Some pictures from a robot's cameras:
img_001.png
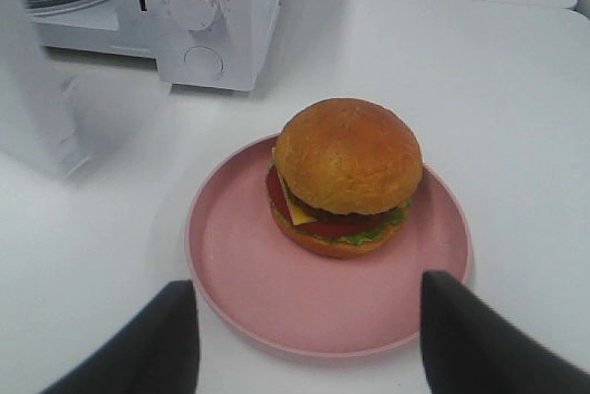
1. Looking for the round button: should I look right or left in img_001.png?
left
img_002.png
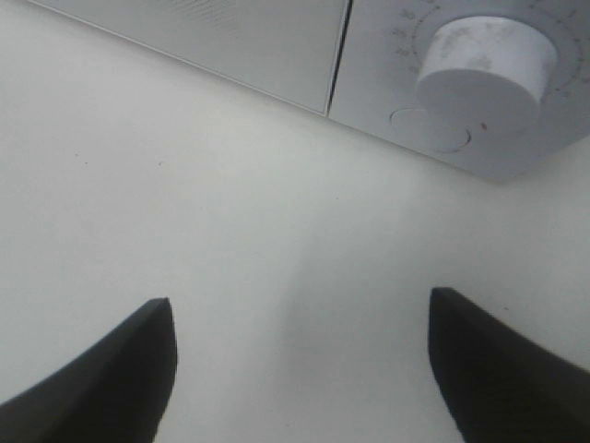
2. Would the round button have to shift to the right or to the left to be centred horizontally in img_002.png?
left
